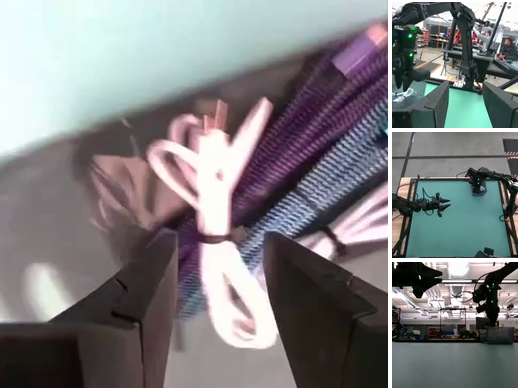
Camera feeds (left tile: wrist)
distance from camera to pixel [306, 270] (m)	0.078
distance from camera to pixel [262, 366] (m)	0.215
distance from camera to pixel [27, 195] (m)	0.168
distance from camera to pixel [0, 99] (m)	0.152
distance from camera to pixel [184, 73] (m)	0.156
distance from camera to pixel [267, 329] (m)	0.166
